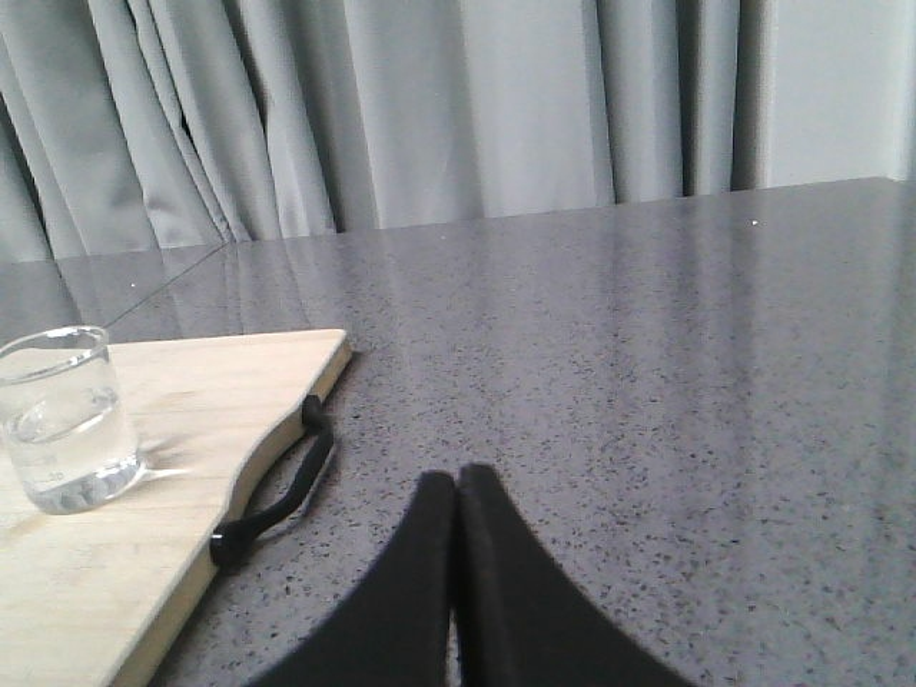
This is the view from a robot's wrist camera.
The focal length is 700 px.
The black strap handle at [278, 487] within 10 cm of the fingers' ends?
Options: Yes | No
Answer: No
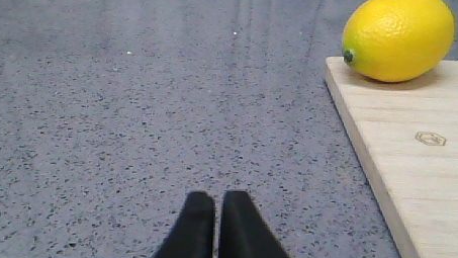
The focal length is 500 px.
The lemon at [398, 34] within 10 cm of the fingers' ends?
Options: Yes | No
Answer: No
